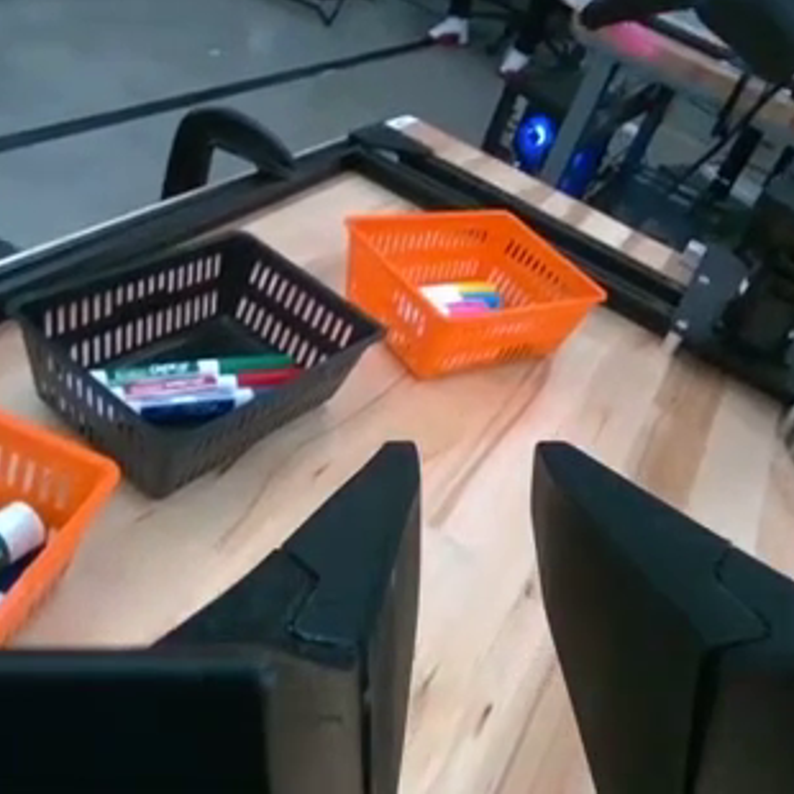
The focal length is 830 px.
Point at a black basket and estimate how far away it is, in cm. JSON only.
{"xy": [216, 298], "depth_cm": 48.0}
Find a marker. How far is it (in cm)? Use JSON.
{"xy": [6, 536], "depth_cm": 29.3}
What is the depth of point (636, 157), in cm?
273.2
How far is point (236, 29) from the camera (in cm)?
365.6
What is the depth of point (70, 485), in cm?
30.9
